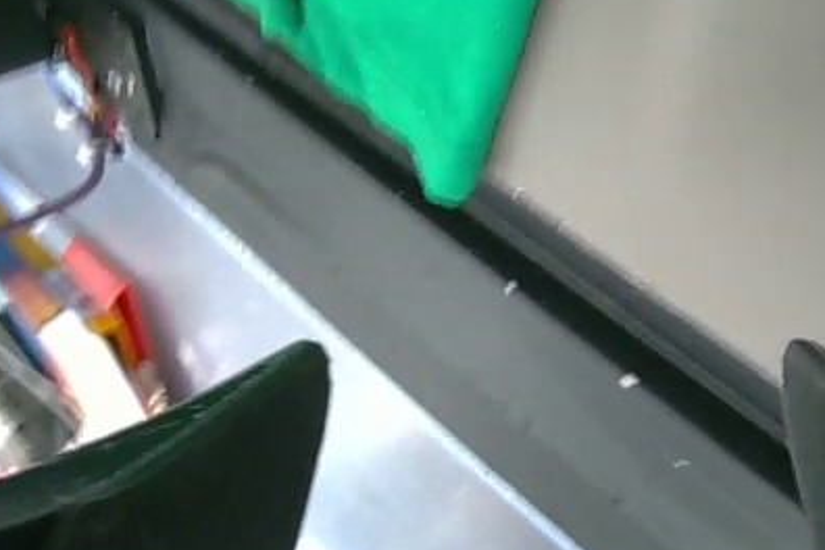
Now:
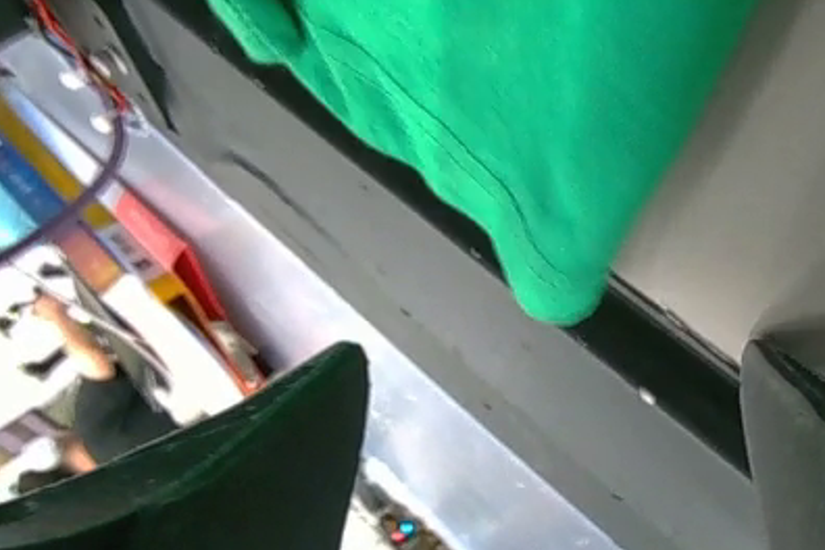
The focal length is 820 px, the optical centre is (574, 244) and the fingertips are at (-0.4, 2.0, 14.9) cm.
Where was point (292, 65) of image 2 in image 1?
[290, 39]
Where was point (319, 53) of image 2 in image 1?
[310, 28]
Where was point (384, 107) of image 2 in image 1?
[349, 56]
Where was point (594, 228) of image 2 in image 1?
[474, 104]
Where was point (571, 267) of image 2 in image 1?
[459, 140]
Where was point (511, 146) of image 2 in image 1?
[429, 67]
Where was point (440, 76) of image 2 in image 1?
[391, 28]
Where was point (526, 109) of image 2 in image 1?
[439, 42]
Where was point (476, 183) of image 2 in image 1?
[407, 96]
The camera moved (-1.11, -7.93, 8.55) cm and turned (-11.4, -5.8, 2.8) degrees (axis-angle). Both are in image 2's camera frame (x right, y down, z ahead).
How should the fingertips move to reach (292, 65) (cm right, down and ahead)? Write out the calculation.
Match in image 1: (290, 39)
Lens distortion: small
With the camera's turn undone = (290, 39) rotated by (11.4, 5.8, -2.8) degrees = (350, -123)
Disparity in y = -123 − 65 = -188 px
Pixels from centre = -123 − 244 = -367 px
Depth = (focal length × move down − pixels from centre × move ahead) ÷ disparity = (820 × (-7.93) − (-367) × 8.55) ÷ (-188) = (-6502.6 − (-3137.85)) ÷ (-188) = -3364.75 ÷ (-188) = 17.9 cm
Right of the camera = (x − centre x) × depth ÷ focal length = (292 − 574) × 17.9 ÷ 820 = -6.2 cm
Down from the camera = (y − centre y) × depth ÷ focal length = (65 − 244) × 17.9 ÷ 820 = -3.9 cm
From the fingertips = (right, down, depth) − fingertips = (-6.2, -3.9, 17.9) − (-0.4, 2.0, 14.9) = (-5.8, -5.9, 3.0) cm
Between the fingers? no
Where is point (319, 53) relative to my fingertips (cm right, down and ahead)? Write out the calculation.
Match in image 1: (310, 28)
Lens distortion: small
With the camera's turn undone = (310, 28) rotated by (11.4, 5.8, -2.8) degrees = (369, -137)
Disparity in y = -137 − 53 = -190 px
Pixels from centre = -137 − 244 = -381 px
Depth = (focal length × move down − pixels from centre × move ahead) ÷ disparity = (820 × (-7.93) − (-381) × 8.55) ÷ (-190) = (-6502.6 − (-3257.55)) ÷ (-190) = -3245.05 ÷ (-190) = 17.1 cm
Right of the camera = (x − centre x) × depth ÷ focal length = (319 − 574) × 17.1 ÷ 820 = -5.3 cm
Down from the camera = (y − centre y) × depth ÷ focal length = (53 − 244) × 17.1 ÷ 820 = -4.0 cm
From the fingertips = (right, down, depth) − fingertips = (-5.3, -4.0, 17.1) − (-0.4, 2.0, 14.9) = (-4.9, -6.0, 2.2) cm
Between the fingers? no
